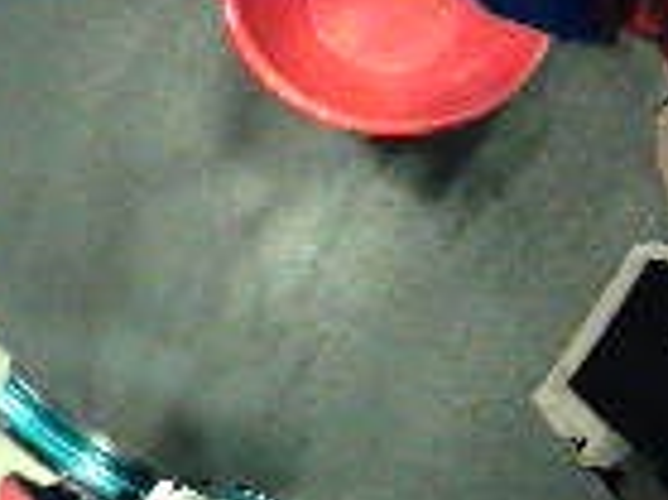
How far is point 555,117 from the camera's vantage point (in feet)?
0.715

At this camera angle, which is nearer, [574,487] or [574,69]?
[574,69]

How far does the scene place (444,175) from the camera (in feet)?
0.767

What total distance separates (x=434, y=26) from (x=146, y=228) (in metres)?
0.219

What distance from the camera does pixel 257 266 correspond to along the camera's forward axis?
25.4 cm

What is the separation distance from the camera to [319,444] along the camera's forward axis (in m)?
0.289

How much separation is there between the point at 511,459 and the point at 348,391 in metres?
0.180

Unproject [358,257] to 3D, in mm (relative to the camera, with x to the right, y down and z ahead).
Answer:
(15, 5, 250)

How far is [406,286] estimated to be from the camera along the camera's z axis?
25.3cm

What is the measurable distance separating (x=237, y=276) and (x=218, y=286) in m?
0.016

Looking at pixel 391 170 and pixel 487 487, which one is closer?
pixel 391 170

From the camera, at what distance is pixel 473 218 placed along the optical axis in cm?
23.9

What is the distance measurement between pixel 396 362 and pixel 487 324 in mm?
76

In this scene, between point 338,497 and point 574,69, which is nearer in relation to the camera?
point 574,69

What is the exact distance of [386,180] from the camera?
0.774 feet

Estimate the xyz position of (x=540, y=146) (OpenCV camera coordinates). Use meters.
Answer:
(0.137, -0.075, 0.224)

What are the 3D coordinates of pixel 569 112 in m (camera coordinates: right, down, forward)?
(0.157, -0.102, 0.216)

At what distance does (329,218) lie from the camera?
244 millimetres

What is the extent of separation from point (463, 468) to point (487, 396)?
0.280 feet

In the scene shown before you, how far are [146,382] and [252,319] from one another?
0.107 metres

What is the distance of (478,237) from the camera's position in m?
0.242
